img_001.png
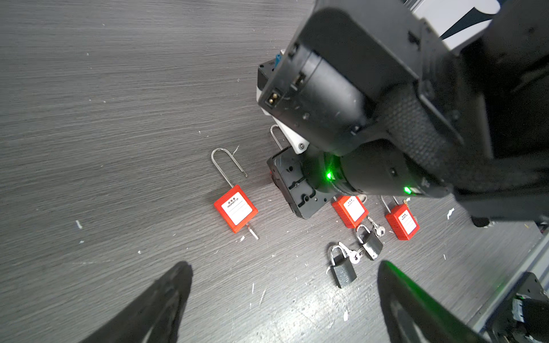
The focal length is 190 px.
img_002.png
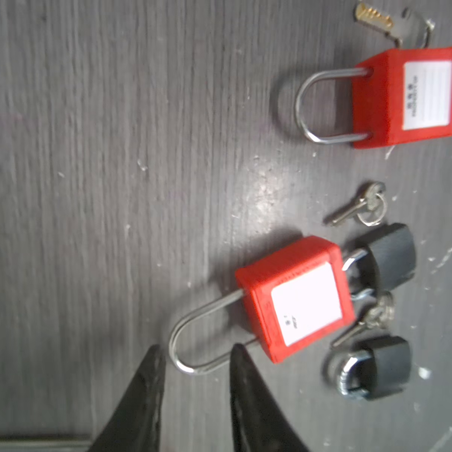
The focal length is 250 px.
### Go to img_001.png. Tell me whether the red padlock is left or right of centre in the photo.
right

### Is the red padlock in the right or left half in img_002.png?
right

